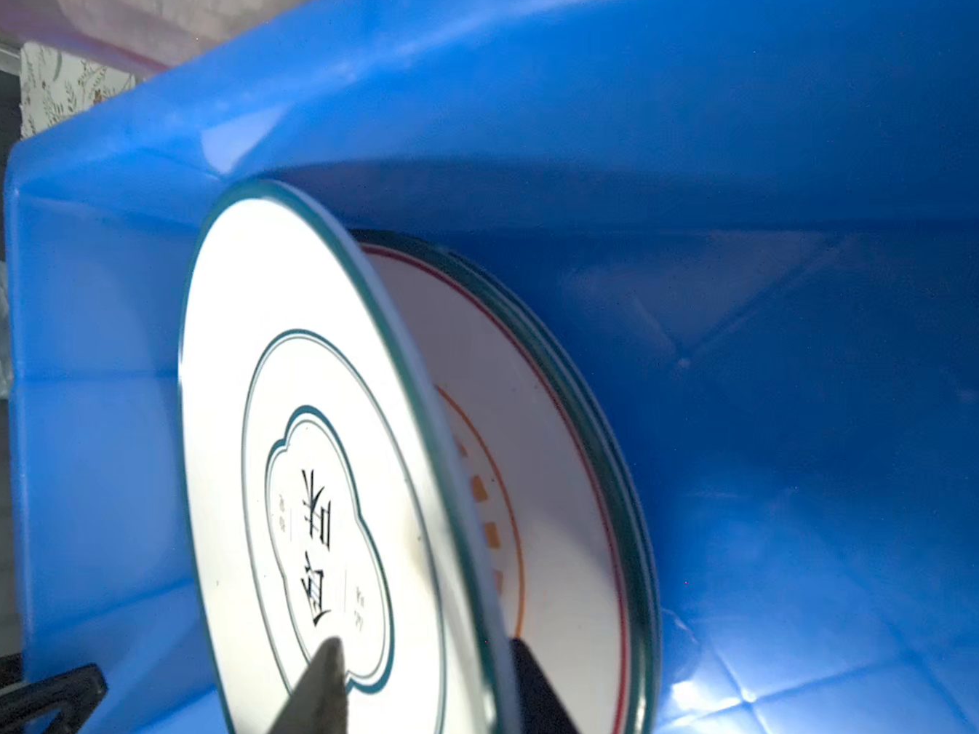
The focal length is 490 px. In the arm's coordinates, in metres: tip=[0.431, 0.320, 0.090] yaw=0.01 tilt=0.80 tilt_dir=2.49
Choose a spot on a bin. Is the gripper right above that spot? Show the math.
Bin: at (753, 278)
Spot straight below the gripper: (432, 657)
Offset right in the picture ≈ 0.048 m
Offset up in the picture ≈ 0.075 m
Picture right, in the arm's axes = (cos(yaw), sin(yaw)) = (cos(0.01), sin(0.01)) = (1.000, 0.010)
Picture up, in the arm's axes = (-sin(yaw), cos(yaw)) = (-0.010, 1.000)
Move = offset right × picture right + offset up × picture up = 0.048 × (1.000, 0.010) + 0.075 × (-0.010, 1.000) = (0.047, 0.075) m
Target = tip + move = (0.431, 0.320) + (0.047, 0.075) = (0.478, 0.395) m
Distance to move = √(0.047² + 0.075²) = 0.089 m
Lined up (within 0.02 m)? 0.089 ≥ 0.02, so no
